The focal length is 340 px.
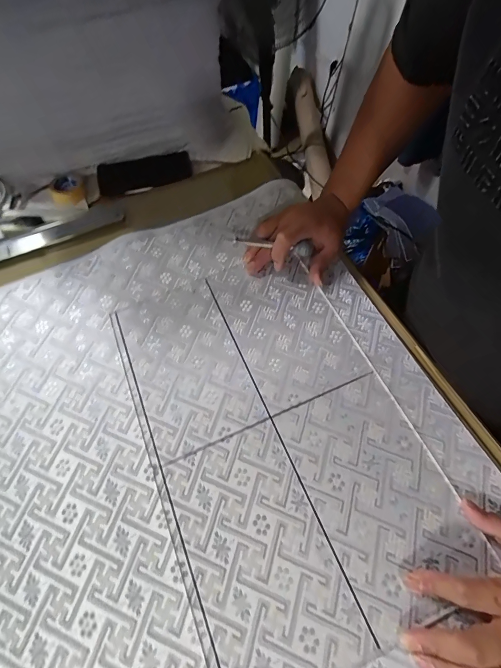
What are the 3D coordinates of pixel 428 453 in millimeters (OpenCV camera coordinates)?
(185, 123, 355)

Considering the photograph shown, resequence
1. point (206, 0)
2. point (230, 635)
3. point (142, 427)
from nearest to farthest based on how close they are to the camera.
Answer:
point (230, 635)
point (142, 427)
point (206, 0)

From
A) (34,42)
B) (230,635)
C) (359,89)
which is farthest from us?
(359,89)

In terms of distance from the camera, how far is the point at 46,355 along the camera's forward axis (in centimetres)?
41.8

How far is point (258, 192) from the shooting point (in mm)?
546

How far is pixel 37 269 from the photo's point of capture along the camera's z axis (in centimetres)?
51.3

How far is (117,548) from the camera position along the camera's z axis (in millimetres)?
321

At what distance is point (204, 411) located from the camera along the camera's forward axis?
1.252 feet

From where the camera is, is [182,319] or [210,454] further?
[182,319]

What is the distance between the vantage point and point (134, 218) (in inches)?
21.88

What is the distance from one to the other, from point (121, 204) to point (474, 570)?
2.092 feet

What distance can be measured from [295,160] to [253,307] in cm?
192.5

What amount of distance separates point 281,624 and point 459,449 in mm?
238

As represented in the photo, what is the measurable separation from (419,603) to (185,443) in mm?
255

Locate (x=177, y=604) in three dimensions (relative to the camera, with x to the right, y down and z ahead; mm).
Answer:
(-63, 235, 298)

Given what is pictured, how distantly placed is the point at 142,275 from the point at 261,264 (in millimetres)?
165

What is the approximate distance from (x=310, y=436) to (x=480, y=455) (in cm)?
17.3

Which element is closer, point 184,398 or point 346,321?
point 184,398

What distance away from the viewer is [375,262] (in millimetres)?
1470

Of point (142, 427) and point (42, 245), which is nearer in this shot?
point (142, 427)

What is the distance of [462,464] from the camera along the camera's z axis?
1.150 ft

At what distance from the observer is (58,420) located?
381 mm

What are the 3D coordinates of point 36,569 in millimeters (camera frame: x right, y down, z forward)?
(-196, 216, 314)
